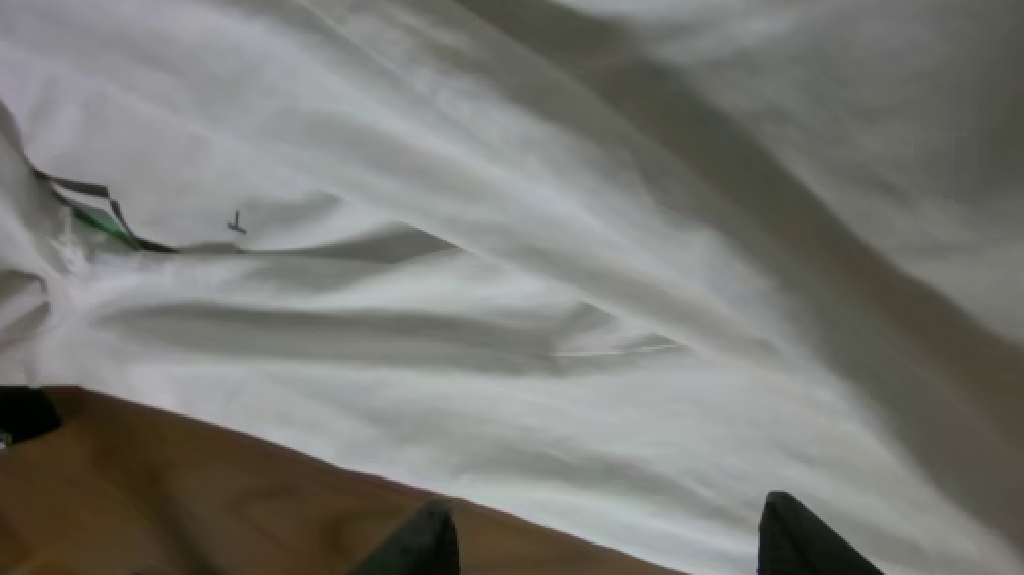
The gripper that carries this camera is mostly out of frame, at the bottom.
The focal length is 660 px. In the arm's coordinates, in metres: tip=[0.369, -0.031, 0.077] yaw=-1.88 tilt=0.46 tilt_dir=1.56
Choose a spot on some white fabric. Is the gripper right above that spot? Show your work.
White fabric: at (728, 220)
Where the gripper would land: (762, 272)
Gap right in the image: about -0.010 m
Gap up in the image: about 0.012 m
Image right, in the arm's axes = (cos(yaw), sin(yaw)) = (cos(-1.88), sin(-1.88)) = (-0.304, -0.953)
Image up, in the arm's axes = (-sin(yaw), cos(yaw)) = (0.953, -0.304)
Move = gap right * image right + gap up * image up = -0.010 * (-0.304, -0.953) + 0.012 * (0.953, -0.304) = (0.014, 0.006) m
Goal = tip + move = (0.369, -0.031) + (0.014, 0.006) = (0.383, -0.025) m
Length of the move = sqrt(0.014^2 + 0.006^2) = 0.015 m
Lined up (within 0.02 m)? 0.015 < 0.02, so yes
